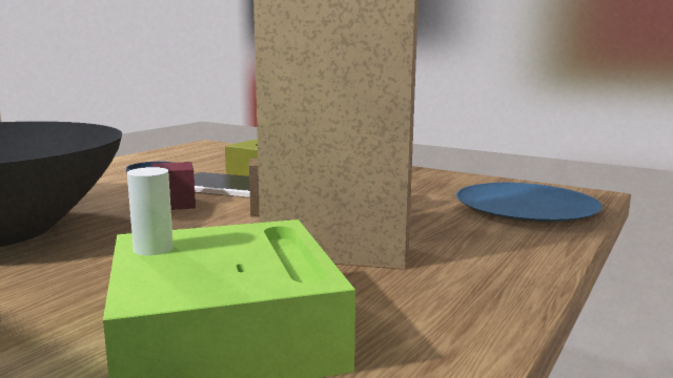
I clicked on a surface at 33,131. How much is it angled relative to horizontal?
68 degrees
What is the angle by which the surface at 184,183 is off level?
90 degrees
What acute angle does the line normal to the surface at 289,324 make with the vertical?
90 degrees
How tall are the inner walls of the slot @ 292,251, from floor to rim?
0.4 inches
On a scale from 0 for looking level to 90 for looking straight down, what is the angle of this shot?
14 degrees
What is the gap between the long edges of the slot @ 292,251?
0.8 inches
